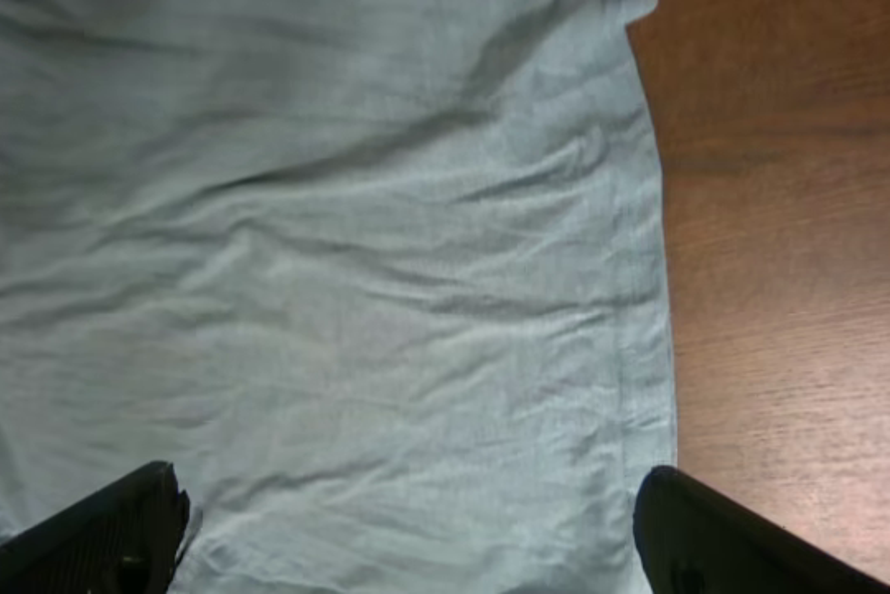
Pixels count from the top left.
<question>Given the gripper's current pointing direction, how far ahead of the fingertips is the cloth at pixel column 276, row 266, in centimetres?</question>
<answer>about 20.7 centimeters</answer>
<question>Relative to the hand, does the cloth fall on the left or right?</question>
<answer>left</answer>
